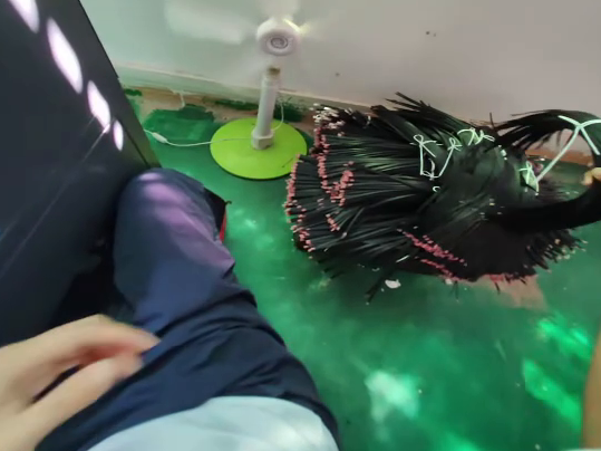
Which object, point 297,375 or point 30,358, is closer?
point 30,358

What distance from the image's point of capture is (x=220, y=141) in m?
1.119

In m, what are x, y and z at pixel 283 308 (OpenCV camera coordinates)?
(-0.042, 0.268, 1.007)

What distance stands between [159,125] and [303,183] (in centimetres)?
70.4

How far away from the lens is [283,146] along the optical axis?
1.111m

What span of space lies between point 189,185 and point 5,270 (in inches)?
10.19

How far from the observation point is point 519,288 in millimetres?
1169

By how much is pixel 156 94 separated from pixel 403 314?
1.174m

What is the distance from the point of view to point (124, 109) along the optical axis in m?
0.461

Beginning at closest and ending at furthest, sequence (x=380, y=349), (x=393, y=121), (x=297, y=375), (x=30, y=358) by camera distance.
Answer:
(x=30, y=358), (x=297, y=375), (x=393, y=121), (x=380, y=349)

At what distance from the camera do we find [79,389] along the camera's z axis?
21.3cm

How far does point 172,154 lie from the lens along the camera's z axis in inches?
44.10

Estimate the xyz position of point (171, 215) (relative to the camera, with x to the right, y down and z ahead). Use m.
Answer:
(-0.180, -0.023, 0.513)

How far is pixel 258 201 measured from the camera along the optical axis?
43.80 inches

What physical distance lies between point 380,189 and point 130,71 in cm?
87.5

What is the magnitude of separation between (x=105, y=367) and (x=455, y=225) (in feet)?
1.959

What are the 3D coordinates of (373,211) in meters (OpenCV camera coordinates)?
(0.150, -0.040, 0.735)

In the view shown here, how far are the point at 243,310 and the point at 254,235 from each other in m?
0.578

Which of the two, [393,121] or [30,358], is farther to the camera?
[393,121]

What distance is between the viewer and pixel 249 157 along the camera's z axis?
1.095 metres

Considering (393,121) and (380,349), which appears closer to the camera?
(393,121)

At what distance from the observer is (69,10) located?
27.7cm

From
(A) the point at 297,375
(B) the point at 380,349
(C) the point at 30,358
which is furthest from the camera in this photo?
(B) the point at 380,349
